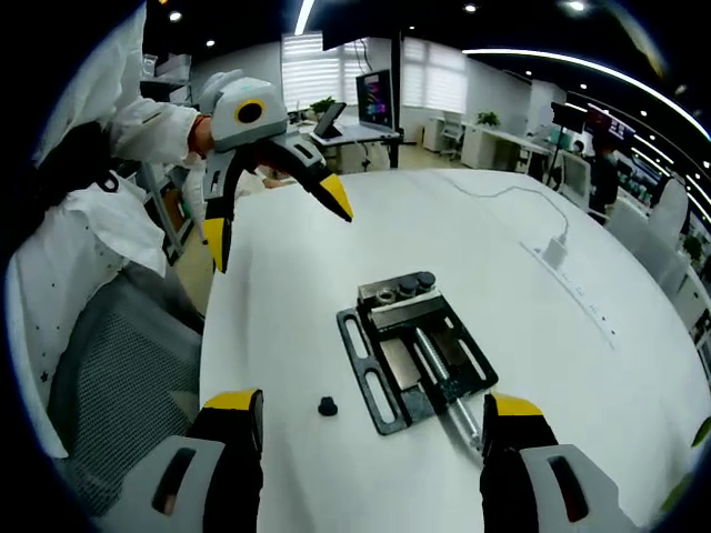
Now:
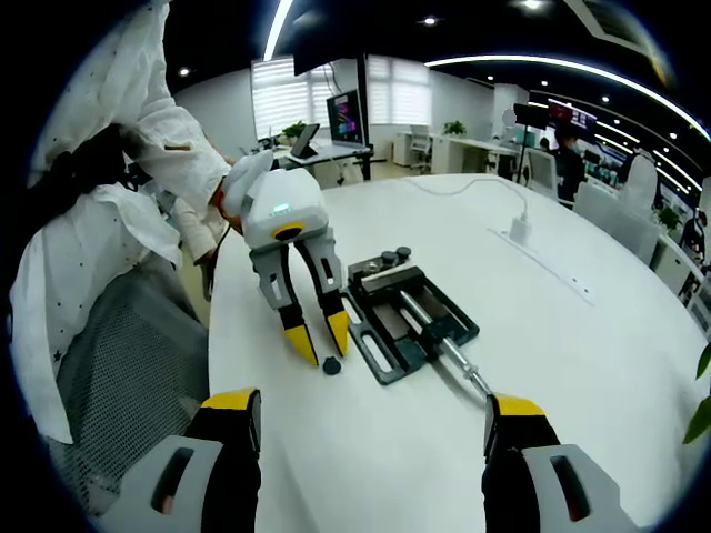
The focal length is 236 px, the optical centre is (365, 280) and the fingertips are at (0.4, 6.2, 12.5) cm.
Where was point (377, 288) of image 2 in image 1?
[389, 324]
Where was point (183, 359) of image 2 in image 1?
[178, 368]
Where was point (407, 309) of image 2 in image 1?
[420, 349]
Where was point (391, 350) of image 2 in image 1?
[396, 398]
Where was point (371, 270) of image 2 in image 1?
[385, 299]
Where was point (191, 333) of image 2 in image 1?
[184, 341]
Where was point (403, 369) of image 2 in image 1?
[406, 422]
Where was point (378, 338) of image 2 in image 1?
[383, 379]
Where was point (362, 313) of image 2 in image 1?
[369, 345]
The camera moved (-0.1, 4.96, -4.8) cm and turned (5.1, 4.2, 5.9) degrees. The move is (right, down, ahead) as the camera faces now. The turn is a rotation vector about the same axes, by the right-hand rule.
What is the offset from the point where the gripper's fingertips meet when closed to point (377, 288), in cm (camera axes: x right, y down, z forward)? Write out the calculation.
Match in image 1: (389, 324)
Lens distortion: small
Without the rotation = (389, 324) rotated by (-5.1, -4.2, -5.9) degrees = (377, 344)
Parallax in y = 344 - 288 = 56 px
Pixels from centre = 344 - 280 = 64 px
Depth = (focal length · move down - pixels from centre · move ahead) / parallax = (236 · 4.96 - 64 · (-4.8)) / 56 = (1170.56 - (-307.2)) / 56 = 1477.76 / 56 = 26.4 cm
Right of the camera = (x - centre x) · depth / focal length = (377 - 365) · 26.4 / 236 = 1.3 cm
Down from the camera = (y - centre y) · depth / focal length = (288 - 280) · 26.4 / 236 = 0.9 cm
From the fingertips = (right, down, depth) - fingertips = (1.3, 0.9, 26.4) - (0.4, 6.2, 12.5) = (0.9, -5.3, 13.9) cm
If I closed now, would that point be between the fingertips? no
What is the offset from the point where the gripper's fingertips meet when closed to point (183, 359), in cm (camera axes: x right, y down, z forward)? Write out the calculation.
Match in image 1: (178, 368)
Lens distortion: too large to triangulate
Depth by eye ≈ 22.1 cm
Right of the camera ≈ -22.9 cm
Down from the camera ≈ 9.9 cm
From the fingertips = (right, down, depth) - fingertips = (-22.9, 9.9, 22.1) - (0.4, 6.2, 12.5) = (-23.3, 3.7, 9.6) cm
If I closed now, would that point be between the fingertips? no
